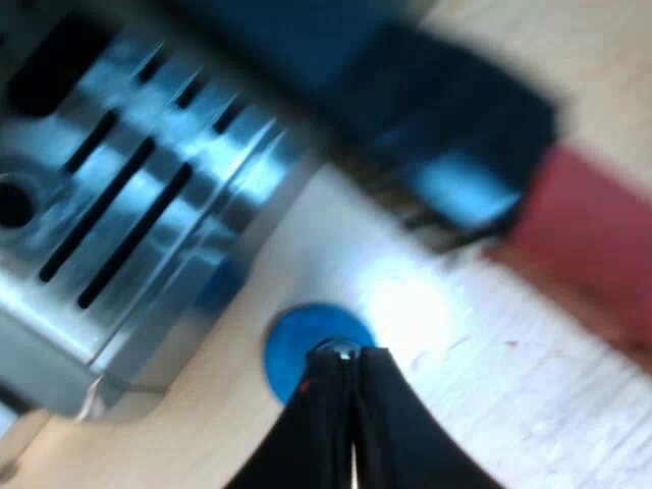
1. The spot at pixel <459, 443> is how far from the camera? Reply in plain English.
Looks like 27.8 centimetres.
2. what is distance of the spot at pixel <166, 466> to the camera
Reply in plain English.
Depth: 26.5 centimetres.
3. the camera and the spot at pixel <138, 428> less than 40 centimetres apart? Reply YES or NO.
YES.
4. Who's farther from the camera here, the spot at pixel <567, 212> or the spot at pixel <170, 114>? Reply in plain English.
The spot at pixel <170, 114>.
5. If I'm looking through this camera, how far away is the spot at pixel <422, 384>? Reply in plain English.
That's 27.9 centimetres.
